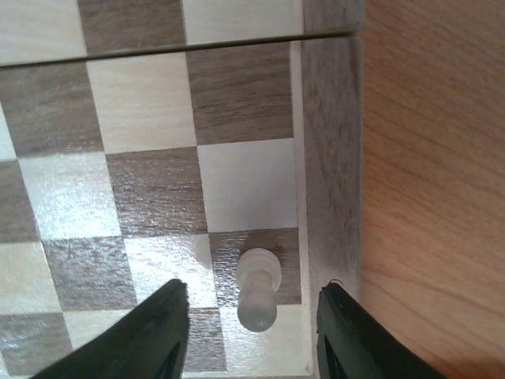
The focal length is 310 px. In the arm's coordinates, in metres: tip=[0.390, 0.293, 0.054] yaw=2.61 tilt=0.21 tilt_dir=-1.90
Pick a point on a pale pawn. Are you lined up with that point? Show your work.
Pale pawn: at (258, 276)
Going straight down, the gripper lands at: (256, 298)
Offset right in the image ~ 0.000 m
Offset up in the image ~ 0.007 m
Image right, in the arm's axes = (cos(yaw), sin(yaw)) = (cos(2.61), sin(2.61)) = (-0.862, 0.507)
Image up, in the arm's axes = (-sin(yaw), cos(yaw)) = (-0.507, -0.862)
Move = offset right * image right + offset up * image up = 0.000 * (-0.862, 0.507) + 0.007 * (-0.507, -0.862) = (-0.004, -0.006) m
Goal = tip + move = (0.390, 0.293) + (-0.004, -0.006) = (0.386, 0.287) m
Length of the move = sqrt((-0.004)**2 + (-0.006)**2) = 0.007 m
Lined up (within 0.02 m)? 0.007 < 0.02, so yes
